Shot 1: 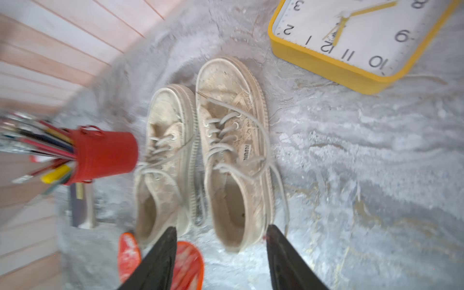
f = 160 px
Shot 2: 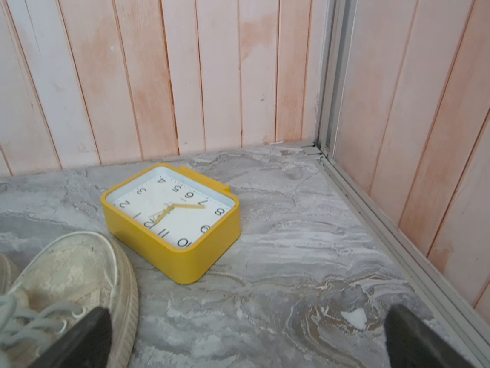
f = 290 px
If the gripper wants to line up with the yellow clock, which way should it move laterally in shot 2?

left

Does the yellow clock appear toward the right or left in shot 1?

right

